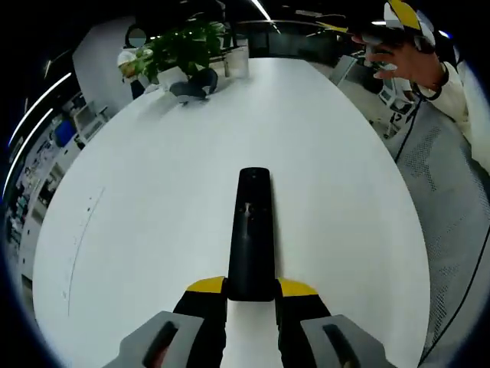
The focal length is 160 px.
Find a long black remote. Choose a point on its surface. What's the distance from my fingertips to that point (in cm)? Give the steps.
Where the fingertips would meet: pixel (250, 260), depth: about 12.4 cm
Long black remote: pixel (250, 283), depth: about 10.4 cm
Forward = object depth - fingertip depth = 10.4 - 12.4 = -2.0 cm
Right of the fingertips: about 0.1 cm
Down from the fingertips: about 1.1 cm
Total distance = sqrt(forward^2 + right^2 + down^2) = sqrt((-2.0)^2 + 0.1^2 + 1.1^2) = 2.3 cm
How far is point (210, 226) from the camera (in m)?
0.17
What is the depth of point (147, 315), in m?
0.11
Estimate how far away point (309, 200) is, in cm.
18.4
